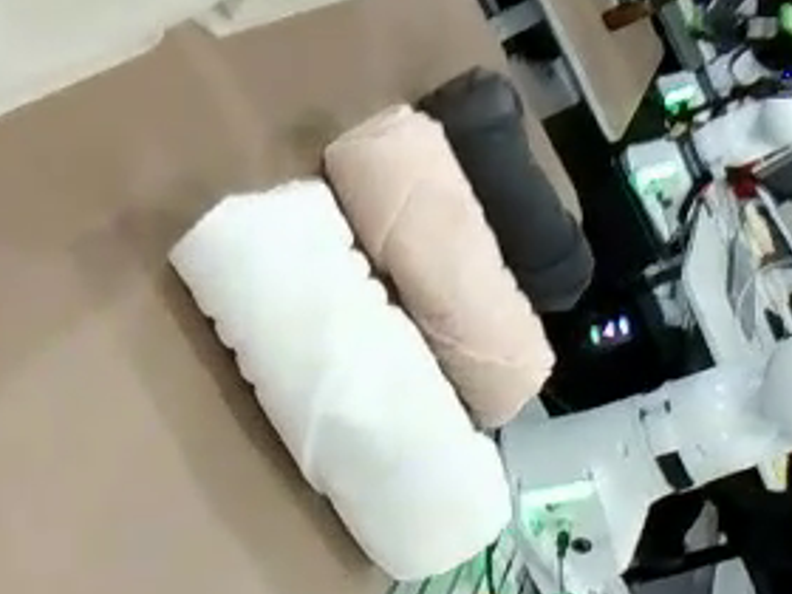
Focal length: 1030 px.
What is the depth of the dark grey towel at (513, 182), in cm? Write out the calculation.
Actual size ≈ 20.3 cm
Endpoints: (455, 77), (578, 297)
Apparent size = sqrt((578 - 455)^2 + (297 - 77)^2) = 252 px
Depth = focal length * actual size / apparent size = 1030 * 20.3 / 252 = 83.0 cm
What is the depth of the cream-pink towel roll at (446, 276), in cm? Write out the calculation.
Actual size ≈ 21.1 cm
Endpoints: (368, 122), (515, 412)
Apparent size = sqrt((515 - 368)^2 + (412 - 122)^2) = 325 px
Depth = focal length * actual size / apparent size = 1030 * 21.1 / 325 = 66.9 cm
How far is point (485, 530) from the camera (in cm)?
50.4
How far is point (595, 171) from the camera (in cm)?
194.1
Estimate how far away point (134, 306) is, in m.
0.443
